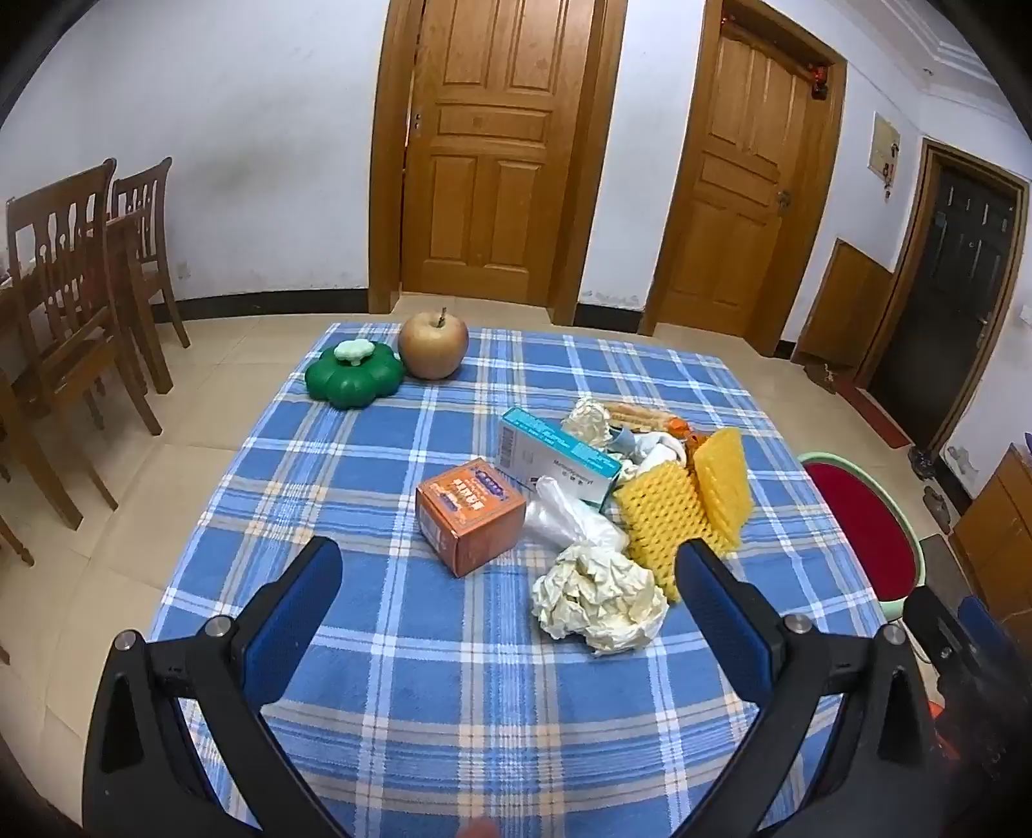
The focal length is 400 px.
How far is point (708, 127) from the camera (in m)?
1.394
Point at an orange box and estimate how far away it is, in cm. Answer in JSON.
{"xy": [471, 510], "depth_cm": 21.2}
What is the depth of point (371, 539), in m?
0.235
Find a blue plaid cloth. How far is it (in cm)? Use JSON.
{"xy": [431, 708], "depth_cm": 15.8}
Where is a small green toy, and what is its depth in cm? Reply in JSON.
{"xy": [360, 380], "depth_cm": 33.5}
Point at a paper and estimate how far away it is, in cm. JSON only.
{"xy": [596, 595], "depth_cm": 17.7}
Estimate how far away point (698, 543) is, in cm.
9.8
